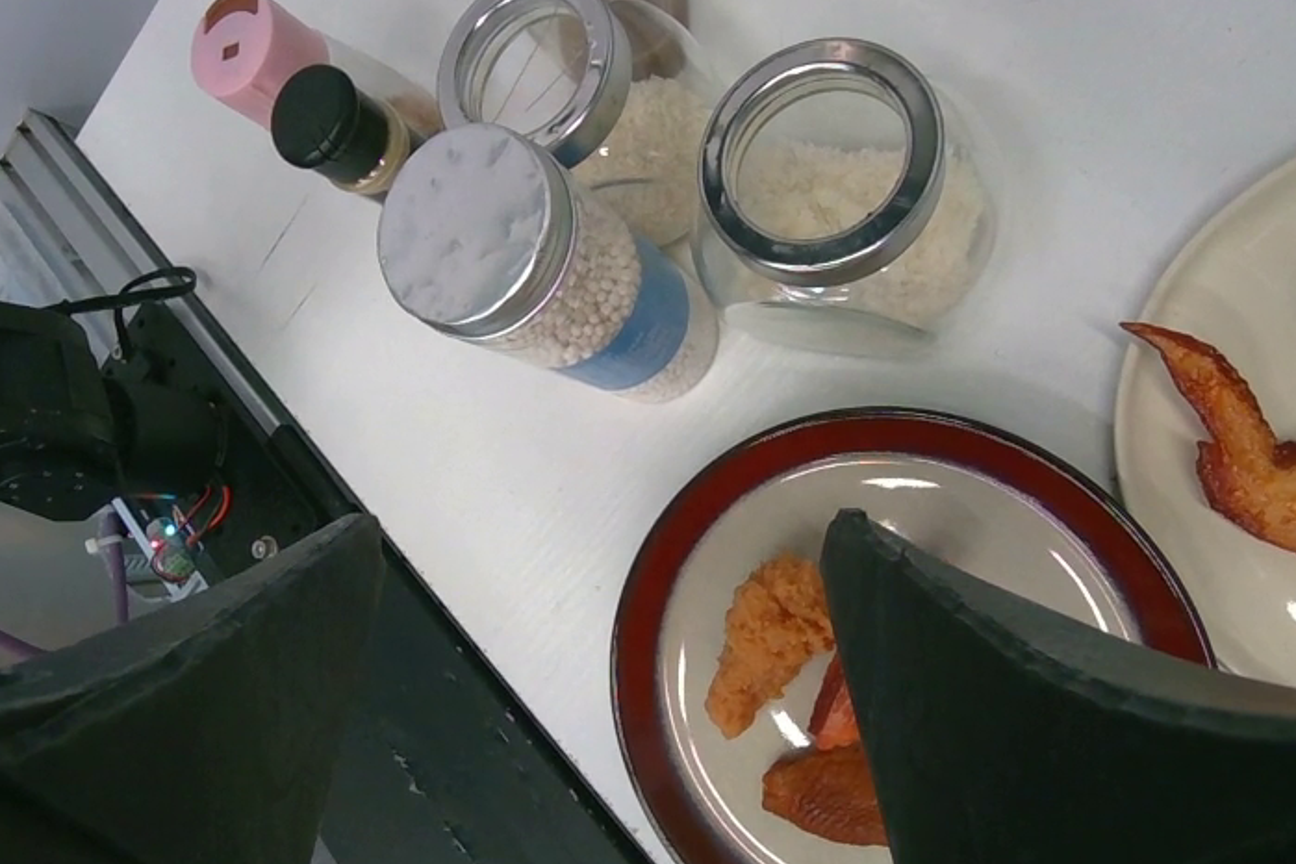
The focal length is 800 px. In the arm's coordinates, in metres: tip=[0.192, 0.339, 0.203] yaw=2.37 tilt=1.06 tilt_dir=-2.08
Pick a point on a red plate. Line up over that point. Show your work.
Red plate: at (935, 484)
Going straight down, the gripper lands at: (800, 532)
Error right in the picture ~ 0.049 m
Error up in the picture ~ 0.017 m
Picture right, in the arm's axes = (cos(yaw), sin(yaw)) = (cos(2.37), sin(2.37)) = (-0.717, 0.697)
Picture up, in the arm's axes = (-sin(yaw), cos(yaw)) = (-0.697, -0.717)
Move = error right * picture right + error up * picture up = 0.049 * (-0.717, 0.697) + 0.017 * (-0.697, -0.717) = (-0.047, 0.022) m
Target = tip + move = (0.192, 0.339) + (-0.047, 0.022) = (0.145, 0.361) m
Distance to move = sqrt((-0.047)**2 + 0.022**2) = 0.052 m
Already lined up (within 0.02 m)? 0.052 >= 0.02, so no
